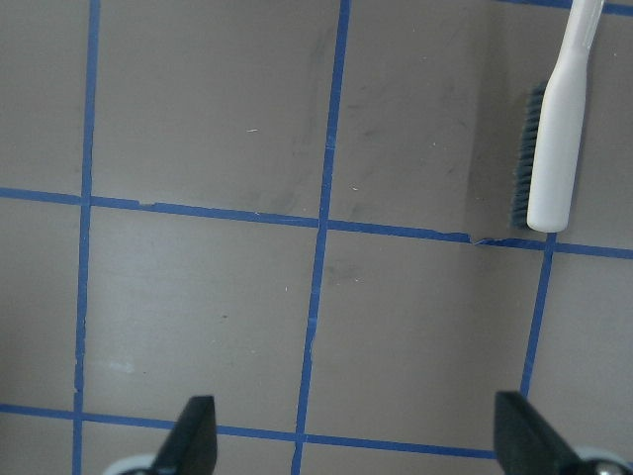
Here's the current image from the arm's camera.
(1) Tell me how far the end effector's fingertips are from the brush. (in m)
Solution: 0.351 metres
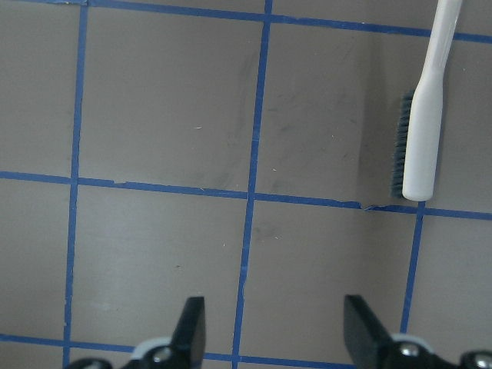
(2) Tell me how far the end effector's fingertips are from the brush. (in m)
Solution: 0.359 metres
